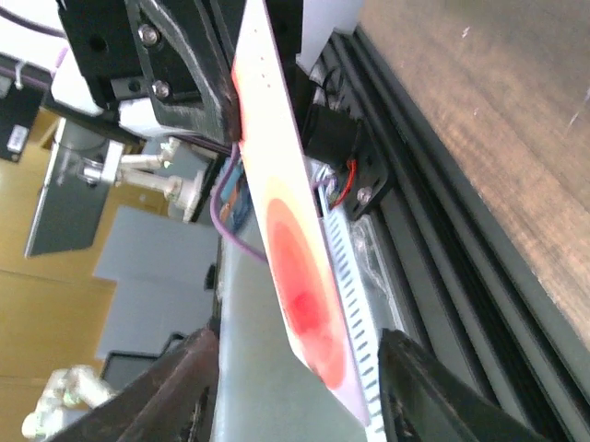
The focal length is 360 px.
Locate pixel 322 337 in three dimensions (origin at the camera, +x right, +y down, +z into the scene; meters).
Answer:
(0.007, 0.028, 0.087)

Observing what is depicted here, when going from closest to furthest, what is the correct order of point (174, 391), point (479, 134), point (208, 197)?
point (174, 391) → point (479, 134) → point (208, 197)

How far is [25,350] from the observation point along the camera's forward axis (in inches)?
108.36

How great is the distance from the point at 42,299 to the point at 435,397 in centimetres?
361.5

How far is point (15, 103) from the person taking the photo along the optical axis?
720 mm

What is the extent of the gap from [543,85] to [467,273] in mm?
132

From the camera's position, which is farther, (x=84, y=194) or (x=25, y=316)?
(x=25, y=316)

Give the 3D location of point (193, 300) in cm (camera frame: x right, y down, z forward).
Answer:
(-96.7, 77.1, 347.0)

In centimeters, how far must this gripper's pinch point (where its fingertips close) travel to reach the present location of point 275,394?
37.9

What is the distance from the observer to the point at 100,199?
0.899 m

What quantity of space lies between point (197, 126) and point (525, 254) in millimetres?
196

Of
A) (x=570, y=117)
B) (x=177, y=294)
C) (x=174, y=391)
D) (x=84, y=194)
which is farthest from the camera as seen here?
(x=177, y=294)

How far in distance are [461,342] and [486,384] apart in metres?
0.028

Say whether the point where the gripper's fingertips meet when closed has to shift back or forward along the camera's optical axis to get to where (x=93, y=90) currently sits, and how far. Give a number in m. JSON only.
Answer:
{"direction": "forward", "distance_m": 0.069}

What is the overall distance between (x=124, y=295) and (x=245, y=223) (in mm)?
2956

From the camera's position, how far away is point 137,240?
11.840ft

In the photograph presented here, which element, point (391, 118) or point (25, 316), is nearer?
point (391, 118)

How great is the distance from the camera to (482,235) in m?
0.244

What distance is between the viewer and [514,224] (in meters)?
0.220

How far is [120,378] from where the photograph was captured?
2247 millimetres

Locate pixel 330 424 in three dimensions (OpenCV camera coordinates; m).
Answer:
(0.034, 0.184, 0.321)

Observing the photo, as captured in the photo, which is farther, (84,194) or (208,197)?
(208,197)

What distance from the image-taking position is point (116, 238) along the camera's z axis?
139.22 inches

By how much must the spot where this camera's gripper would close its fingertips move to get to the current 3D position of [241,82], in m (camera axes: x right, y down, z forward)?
(-0.016, -0.072, 0.001)

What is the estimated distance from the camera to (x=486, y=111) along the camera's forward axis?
0.265 meters

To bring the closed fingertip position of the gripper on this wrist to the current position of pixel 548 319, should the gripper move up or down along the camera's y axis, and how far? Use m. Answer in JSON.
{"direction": "down", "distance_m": 0.019}

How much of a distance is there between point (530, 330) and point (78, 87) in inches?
18.30
